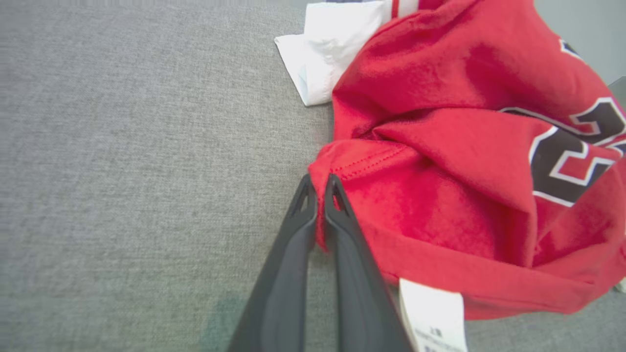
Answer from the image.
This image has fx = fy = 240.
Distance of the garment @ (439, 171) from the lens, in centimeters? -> 12.0cm
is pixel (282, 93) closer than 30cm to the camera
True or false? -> true
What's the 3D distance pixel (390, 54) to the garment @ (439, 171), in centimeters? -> 6.4cm
